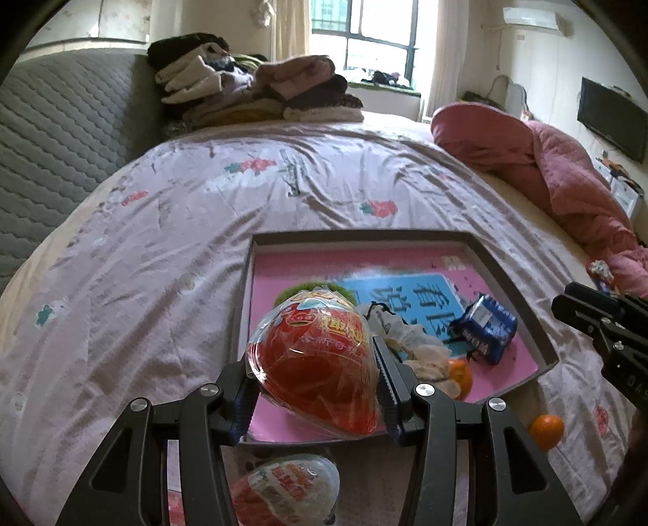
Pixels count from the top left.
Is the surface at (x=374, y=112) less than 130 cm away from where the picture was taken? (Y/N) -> N
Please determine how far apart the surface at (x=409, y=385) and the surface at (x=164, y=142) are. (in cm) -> 126.4
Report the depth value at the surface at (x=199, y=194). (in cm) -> 39.3
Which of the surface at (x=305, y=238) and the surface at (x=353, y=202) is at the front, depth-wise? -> surface at (x=305, y=238)
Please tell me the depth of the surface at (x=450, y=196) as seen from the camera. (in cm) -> 44.9
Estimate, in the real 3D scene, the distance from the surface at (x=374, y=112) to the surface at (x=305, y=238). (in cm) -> 274.4
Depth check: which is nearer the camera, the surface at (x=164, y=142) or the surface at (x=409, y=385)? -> surface at (x=409, y=385)
